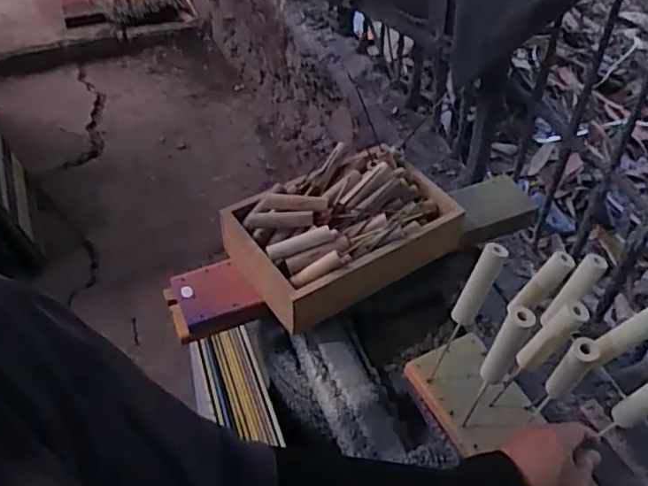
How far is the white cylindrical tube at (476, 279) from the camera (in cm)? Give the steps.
Endpoints: (500, 244), (456, 325)
Physical size ≈ 8.2 cm
Size in the image = sqrt((500 - 456)^2 + (325 - 244)^2) = 92 px
Focal length ≈ 600 px
Distance = focal length * physical size / size in the image = 600 * 8.2 / 92 = 53.5 cm
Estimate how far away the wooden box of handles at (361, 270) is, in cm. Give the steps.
Endpoints: (244, 280), (435, 184)
Physical size ≈ 28.8 cm
Size in the image = sqrt((435 - 244)^2 + (280 - 184)^2) = 214 px
Distance = focal length * physical size / size in the image = 600 * 28.8 / 214 = 80.7 cm
